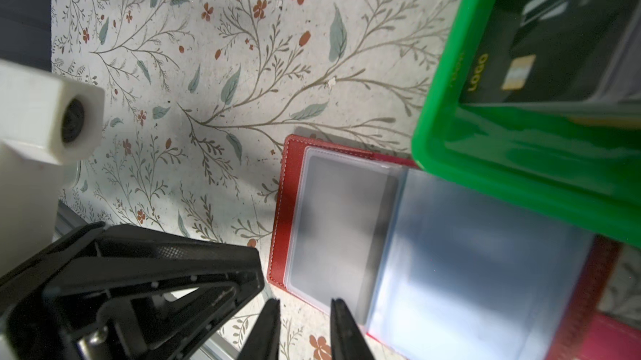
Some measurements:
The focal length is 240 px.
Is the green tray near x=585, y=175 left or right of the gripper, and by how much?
Right 11.7 centimetres
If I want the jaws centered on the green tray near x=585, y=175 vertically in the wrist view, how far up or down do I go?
Up 4.2 centimetres
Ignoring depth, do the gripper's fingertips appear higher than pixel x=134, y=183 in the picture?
No
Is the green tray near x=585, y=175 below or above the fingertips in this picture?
Above
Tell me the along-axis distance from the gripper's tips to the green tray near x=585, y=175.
Roughly 2.7 centimetres
